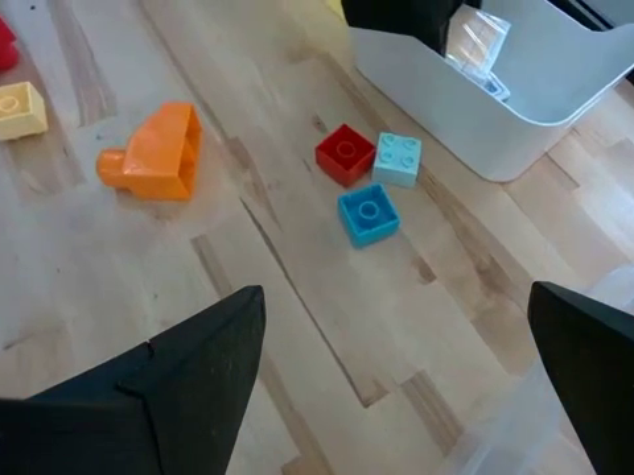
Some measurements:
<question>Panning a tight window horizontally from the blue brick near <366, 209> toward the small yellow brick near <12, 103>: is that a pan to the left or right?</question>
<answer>Left.</answer>
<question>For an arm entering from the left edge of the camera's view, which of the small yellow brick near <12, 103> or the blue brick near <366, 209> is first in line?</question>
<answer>The small yellow brick.</answer>
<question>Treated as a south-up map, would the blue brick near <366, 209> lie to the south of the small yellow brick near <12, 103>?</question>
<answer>No.</answer>
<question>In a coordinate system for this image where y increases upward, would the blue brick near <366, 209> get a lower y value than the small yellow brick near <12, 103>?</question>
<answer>Yes.</answer>
